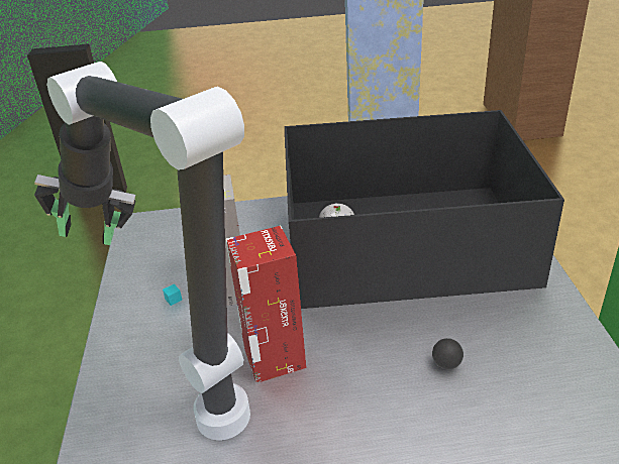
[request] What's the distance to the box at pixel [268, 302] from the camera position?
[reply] Depth: 804 mm.
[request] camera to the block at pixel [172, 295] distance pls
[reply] Roughly 1012 mm.
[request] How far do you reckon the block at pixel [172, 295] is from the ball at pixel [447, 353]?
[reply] Roughly 441 mm in a straight line.
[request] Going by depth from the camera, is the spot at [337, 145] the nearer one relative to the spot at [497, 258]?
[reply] no
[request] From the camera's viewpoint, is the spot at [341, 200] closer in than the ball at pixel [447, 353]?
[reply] no
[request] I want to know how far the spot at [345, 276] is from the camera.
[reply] 962 mm from the camera.
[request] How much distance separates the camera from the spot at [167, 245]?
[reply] Approximately 1151 mm.
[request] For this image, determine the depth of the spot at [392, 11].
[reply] Close to 2290 mm.
